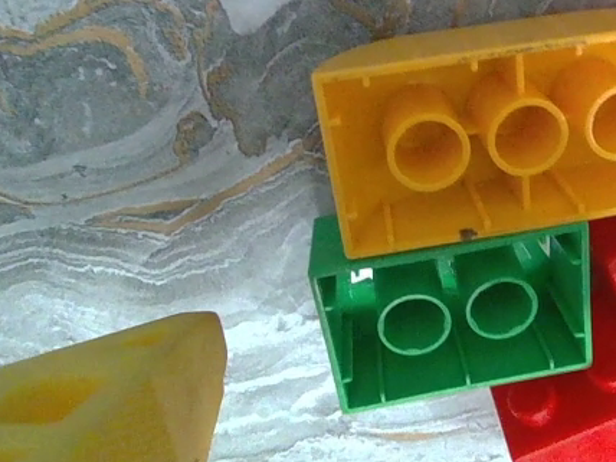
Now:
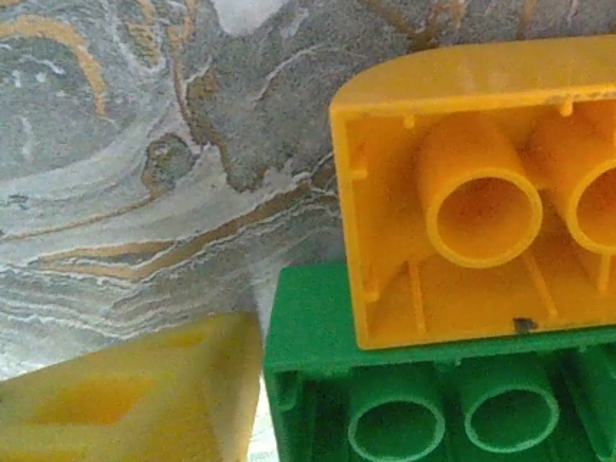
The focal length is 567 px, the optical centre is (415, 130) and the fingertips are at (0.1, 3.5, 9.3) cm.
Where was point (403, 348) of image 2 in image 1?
[380, 256]
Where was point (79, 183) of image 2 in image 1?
[126, 154]
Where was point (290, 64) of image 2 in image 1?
[283, 54]
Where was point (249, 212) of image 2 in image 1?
[256, 173]
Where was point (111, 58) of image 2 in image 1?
[151, 55]
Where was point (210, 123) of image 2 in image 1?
[225, 102]
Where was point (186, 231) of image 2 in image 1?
[207, 190]
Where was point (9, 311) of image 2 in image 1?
[69, 263]
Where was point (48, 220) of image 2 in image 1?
[101, 185]
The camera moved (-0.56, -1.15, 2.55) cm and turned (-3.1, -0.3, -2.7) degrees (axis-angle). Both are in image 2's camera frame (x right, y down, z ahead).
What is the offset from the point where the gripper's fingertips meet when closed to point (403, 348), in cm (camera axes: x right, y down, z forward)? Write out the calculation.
In image 1: (380, 256)
Lens distortion: small
With the camera's turn undone = (380, 256) rotated by (3.1, 0.3, 2.7) degrees = (378, 222)
Parallax in y = 222 - 348 = -126 px
Pixels from centre = 222 - 130 = 92 px
Depth = (focal length * move down - pixels from centre * move ahead) / parallax = (567 * (-1.15) - 92 * 2.55) / (-126) = (-652.05 - 234.6) / (-126) = -886.65 / (-126) = 7.0 cm
Right of the camera = (x - centre x) * depth / focal length = (403 - 415) * 7.0 / 567 = -0.1 cm
Down from the camera = (y - centre y) * depth / focal length = (348 - 130) * 7.0 / 567 = 2.7 cm
From the fingertips = (right, down, depth) - fingertips = (-0.1, 2.7, 7.0) - (0.1, 3.5, 9.3) = (-0.2, -0.8, -2.3) cm
Between the fingers? maybe
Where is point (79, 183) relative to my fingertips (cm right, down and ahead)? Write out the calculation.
In image 1: (126, 154)
Lens distortion: small
With the camera's turn undone = (126, 154) rotated by (3.1, 0.3, 2.7) degrees = (130, 110)
Parallax in y = 110 - 183 = -73 px
Pixels from centre = 110 - 130 = -20 px
Depth = (focal length * move down - pixels from centre * move ahead) / parallax = (567 * (-1.15) - (-20) * 2.55) / (-73) = (-652.05 - (-51)) / (-73) = -601.05 / (-73) = 8.2 cm
Right of the camera = (x - centre x) * depth / focal length = (79 - 415) * 8.2 / 567 = -4.9 cm
Down from the camera = (y - centre y) * depth / focal length = (183 - 130) * 8.2 / 567 = 0.8 cm
From the fingertips = (right, down, depth) - fingertips = (-4.9, 0.8, 8.2) - (0.1, 3.5, 9.3) = (-5.0, -2.7, -1.1) cm
Between the fingers? no
